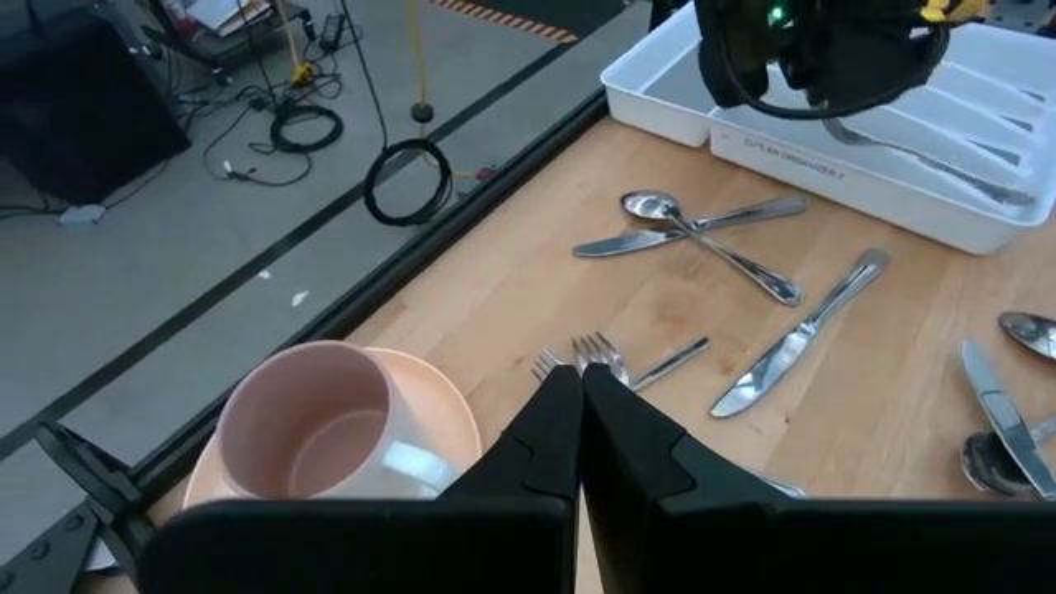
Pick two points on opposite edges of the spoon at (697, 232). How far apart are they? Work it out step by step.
Physical size ≈ 17.0 cm
Endpoints: (631, 193), (801, 293)
Size in pixels = √((801 − 631)² + (293 − 193)²) = 197 px
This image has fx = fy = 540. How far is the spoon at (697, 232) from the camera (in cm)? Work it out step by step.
Depth = focal length × physical size / size in pixels = 540 × 17.0 / 197 = 46.6 cm
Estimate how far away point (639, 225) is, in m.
0.474
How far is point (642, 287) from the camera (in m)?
0.430
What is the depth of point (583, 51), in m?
2.420
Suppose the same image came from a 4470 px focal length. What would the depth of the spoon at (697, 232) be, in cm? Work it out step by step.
Depth = focal length × physical size / size in pixels = 4470 × 17.0 / 197 = 385.7 cm
